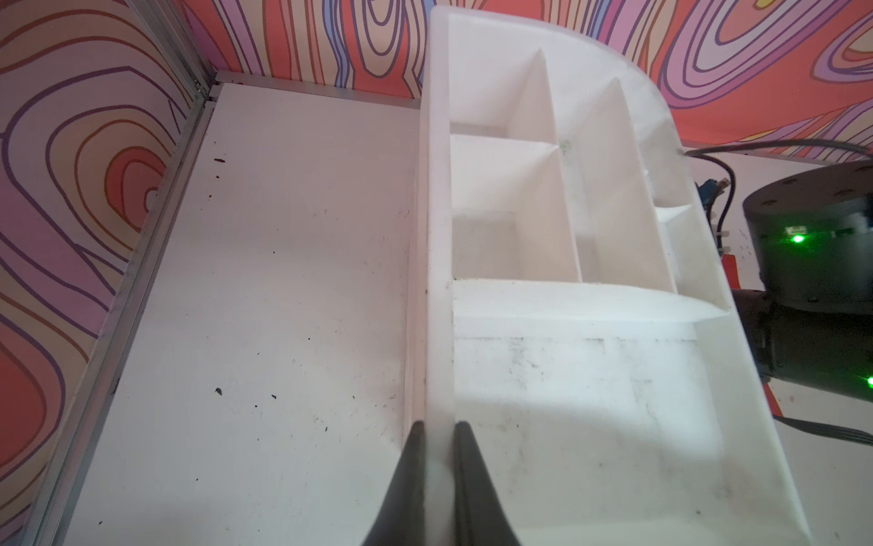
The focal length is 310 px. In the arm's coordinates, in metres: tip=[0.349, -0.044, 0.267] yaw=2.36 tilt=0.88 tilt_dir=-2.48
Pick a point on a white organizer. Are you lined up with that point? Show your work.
White organizer: pixel (577, 340)
Going straight down, the gripper lands at: (438, 440)
Offset right in the image ≈ 0.083 m
Offset up in the image ≈ 0.040 m
Image right, in the arm's axes = (cos(yaw), sin(yaw)) = (cos(2.36), sin(2.36)) = (-0.710, 0.704)
Image up, in the arm's axes = (-sin(yaw), cos(yaw)) = (-0.704, -0.710)
Move = offset right × image right + offset up × image up = 0.083 × (-0.710, 0.704) + 0.040 × (-0.704, -0.710) = (-0.087, 0.030) m
Goal = tip + move = (0.349, -0.044) + (-0.087, 0.030) = (0.262, -0.014) m
Distance to move = √((-0.087)² + 0.030²) = 0.092 m
Lined up (within 0.02 m)? 0.092 ≥ 0.02, so no
